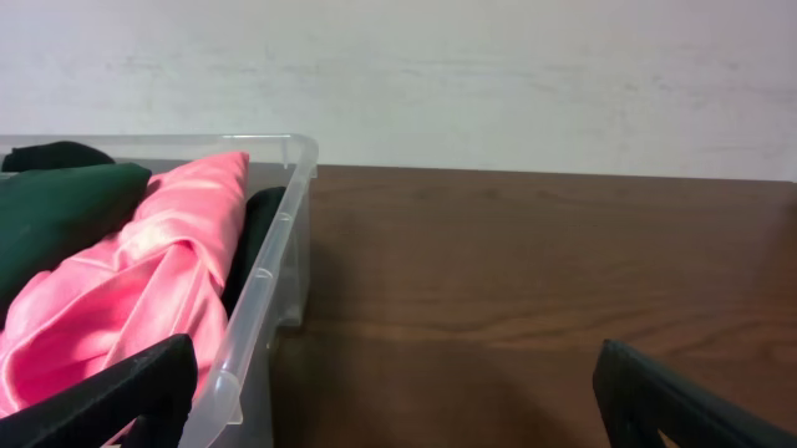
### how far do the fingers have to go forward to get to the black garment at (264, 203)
18.1cm.

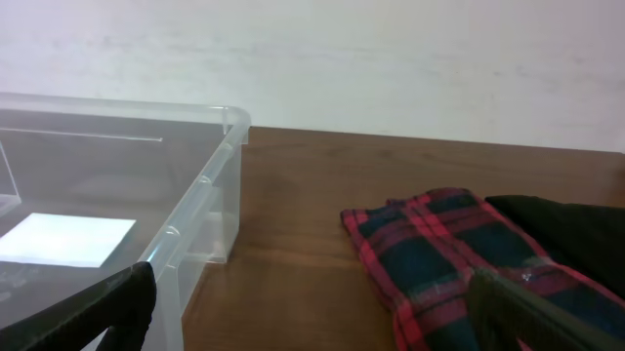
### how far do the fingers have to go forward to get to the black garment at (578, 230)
19.5cm.

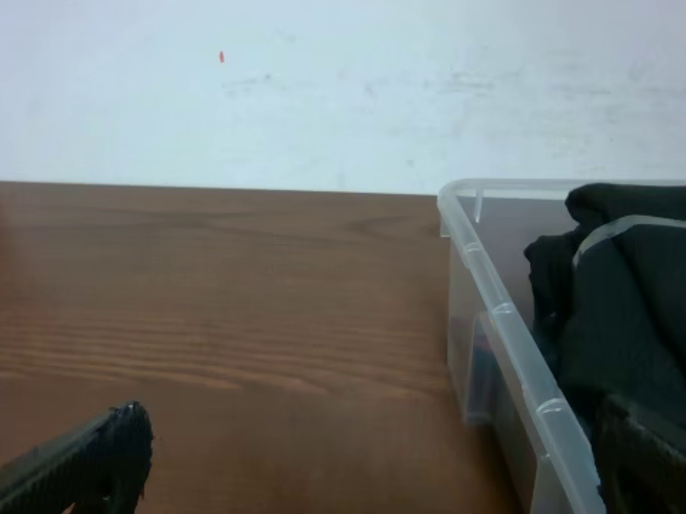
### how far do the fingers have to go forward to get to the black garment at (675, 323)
4.9cm.

